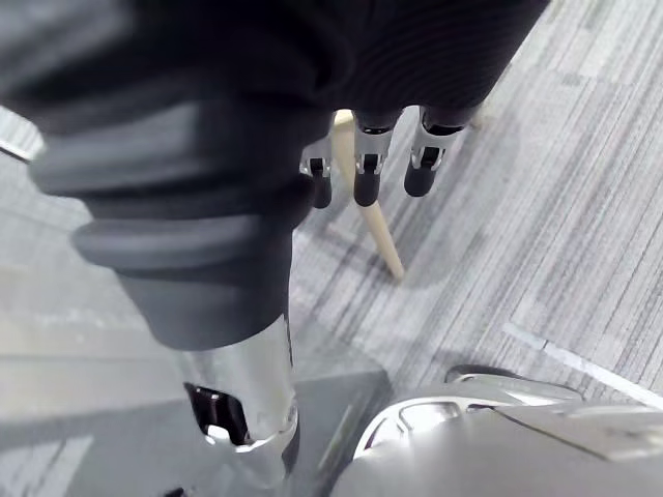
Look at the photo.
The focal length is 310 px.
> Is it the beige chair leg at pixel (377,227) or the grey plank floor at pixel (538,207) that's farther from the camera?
the grey plank floor
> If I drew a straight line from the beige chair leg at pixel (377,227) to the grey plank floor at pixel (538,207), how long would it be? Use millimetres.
about 353 millimetres
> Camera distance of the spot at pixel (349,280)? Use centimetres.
about 65.0 centimetres
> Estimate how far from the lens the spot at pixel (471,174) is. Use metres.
about 0.624 metres
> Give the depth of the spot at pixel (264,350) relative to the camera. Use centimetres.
about 6.1 centimetres
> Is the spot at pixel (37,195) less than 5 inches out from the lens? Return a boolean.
false
